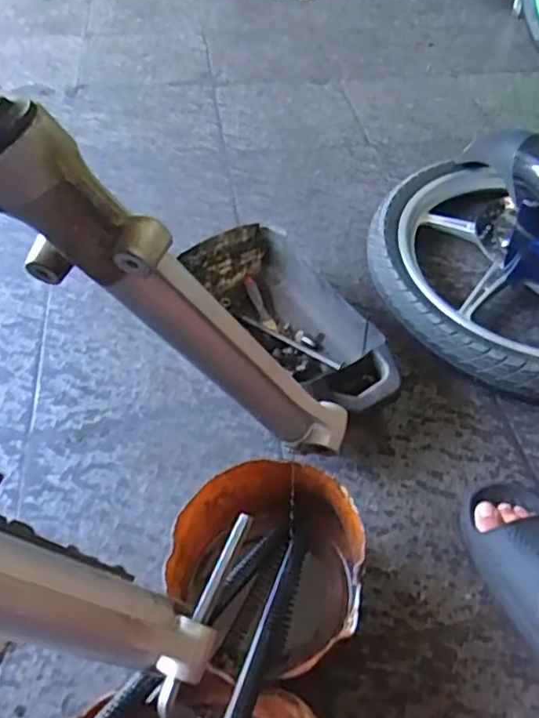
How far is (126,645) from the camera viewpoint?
0.315m

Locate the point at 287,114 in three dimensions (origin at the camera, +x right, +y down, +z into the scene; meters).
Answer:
(0.038, -0.530, 1.286)

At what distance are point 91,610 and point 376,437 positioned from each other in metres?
0.535

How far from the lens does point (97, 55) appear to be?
55.82 inches

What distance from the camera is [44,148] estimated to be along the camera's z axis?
0.797ft

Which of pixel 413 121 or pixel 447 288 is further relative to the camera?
pixel 413 121

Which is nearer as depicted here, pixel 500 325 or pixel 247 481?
pixel 247 481

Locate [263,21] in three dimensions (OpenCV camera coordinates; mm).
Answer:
(-20, -905, 1562)

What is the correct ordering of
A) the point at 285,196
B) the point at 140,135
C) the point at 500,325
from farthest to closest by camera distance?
the point at 140,135
the point at 285,196
the point at 500,325

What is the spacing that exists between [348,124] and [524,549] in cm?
92.5

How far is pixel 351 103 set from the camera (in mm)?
1320

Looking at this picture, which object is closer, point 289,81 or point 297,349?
point 297,349

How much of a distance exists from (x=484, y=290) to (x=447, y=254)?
0.126 meters

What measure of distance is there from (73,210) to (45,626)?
0.172 meters

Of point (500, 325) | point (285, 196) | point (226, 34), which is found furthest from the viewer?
point (226, 34)

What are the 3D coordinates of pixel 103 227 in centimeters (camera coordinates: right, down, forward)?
(-7.2, -5.8, 27.2)

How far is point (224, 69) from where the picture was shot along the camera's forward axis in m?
1.394

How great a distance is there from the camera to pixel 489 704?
24.04 inches

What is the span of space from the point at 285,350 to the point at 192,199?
1.311 feet

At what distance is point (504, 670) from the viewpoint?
2.054 feet

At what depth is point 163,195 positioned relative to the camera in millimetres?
1101

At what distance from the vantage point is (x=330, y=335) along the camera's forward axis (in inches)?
34.02

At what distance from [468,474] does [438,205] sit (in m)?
0.514
